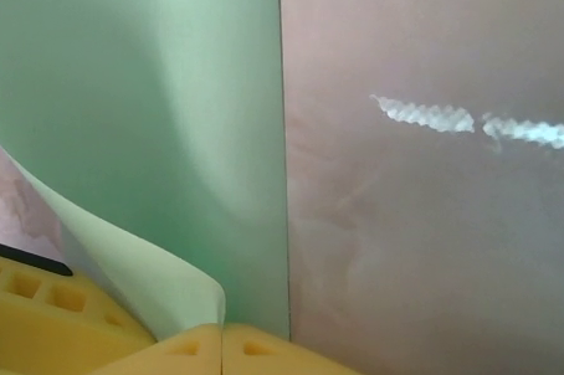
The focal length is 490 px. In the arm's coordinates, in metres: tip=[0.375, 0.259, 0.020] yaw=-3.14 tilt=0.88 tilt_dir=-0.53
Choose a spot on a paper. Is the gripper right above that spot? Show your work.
Paper: at (159, 111)
Going straight down, the gripper lands at: (258, 334)
Gap right in the image: about -0.023 m
Gap up in the image: about 0.047 m
Image right, in the arm's axes = (cos(yaw), sin(yaw)) = (cos(-3.14), sin(-3.14)) = (-1.000, -0.002)
Image up, in the arm's axes = (-sin(yaw), cos(yaw)) = (0.002, -1.000)
Move = gap right * image right + gap up * image up = -0.023 * (-1.000, -0.002) + 0.047 * (0.002, -1.000) = (0.023, -0.047) m
New position = tip + move = (0.375, 0.259) + (0.023, -0.047) = (0.398, 0.212) m
Distance to move = sqrt(0.023^2 + (-0.047)^2) = 0.052 m
Lined up (within 0.02 m)? 0.052 >= 0.02, so no
